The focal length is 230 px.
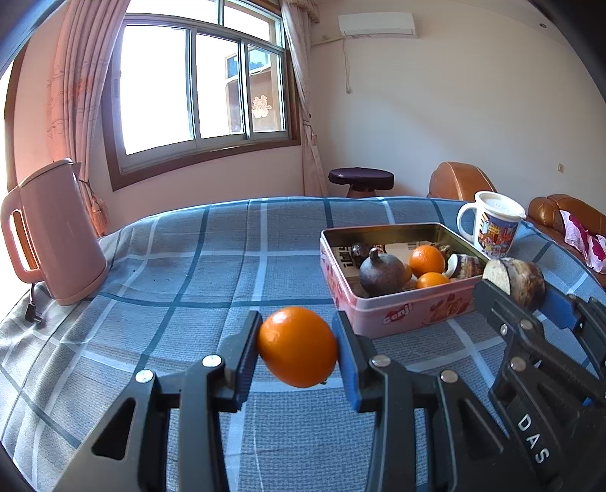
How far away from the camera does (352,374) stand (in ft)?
0.244

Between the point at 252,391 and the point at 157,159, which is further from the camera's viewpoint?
the point at 157,159

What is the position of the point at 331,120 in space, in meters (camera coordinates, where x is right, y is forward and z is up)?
(0.390, 2.185, 1.519)

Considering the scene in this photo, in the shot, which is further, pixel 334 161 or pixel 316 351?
pixel 334 161

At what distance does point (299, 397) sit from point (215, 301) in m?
0.155

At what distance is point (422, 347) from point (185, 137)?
1.559 meters

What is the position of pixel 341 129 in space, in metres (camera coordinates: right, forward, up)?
(0.489, 2.197, 1.408)

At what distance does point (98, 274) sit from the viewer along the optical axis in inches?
11.65

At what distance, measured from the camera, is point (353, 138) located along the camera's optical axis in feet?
7.212

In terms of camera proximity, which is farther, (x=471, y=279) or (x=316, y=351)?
(x=471, y=279)

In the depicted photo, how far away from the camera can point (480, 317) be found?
196mm

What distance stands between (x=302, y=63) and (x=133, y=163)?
1.838m

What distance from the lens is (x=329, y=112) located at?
2152 millimetres

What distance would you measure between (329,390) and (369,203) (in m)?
0.315

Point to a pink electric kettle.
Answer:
[53,231]

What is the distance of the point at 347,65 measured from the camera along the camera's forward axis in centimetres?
178.0

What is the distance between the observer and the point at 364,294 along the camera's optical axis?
0.819ft

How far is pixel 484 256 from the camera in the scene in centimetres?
22.3
